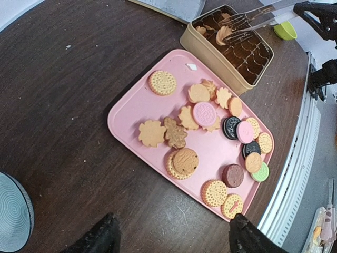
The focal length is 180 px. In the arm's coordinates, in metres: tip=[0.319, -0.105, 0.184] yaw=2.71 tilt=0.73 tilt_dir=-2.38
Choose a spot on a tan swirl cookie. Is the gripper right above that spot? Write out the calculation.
Tan swirl cookie: at (223, 34)
Going straight down, the gripper lands at: (138, 193)
Gap right in the image ≈ 0.125 m
Gap up in the image ≈ 0.272 m
Image right, in the arm's axes = (cos(yaw), sin(yaw)) = (cos(2.71), sin(2.71)) = (-0.908, 0.418)
Image up, in the arm's axes = (-sin(yaw), cos(yaw)) = (-0.418, -0.908)
Move = gap right × image right + gap up × image up = 0.125 × (-0.908, 0.418) + 0.272 × (-0.418, -0.908) = (-0.227, -0.195) m
Target = tip + move = (0.319, -0.105) + (-0.227, -0.195) = (0.092, -0.300) m
Distance to move = √((-0.227)² + (-0.195)²) = 0.299 m
Lined up (within 0.02 m)? 0.299 ≥ 0.02, so no
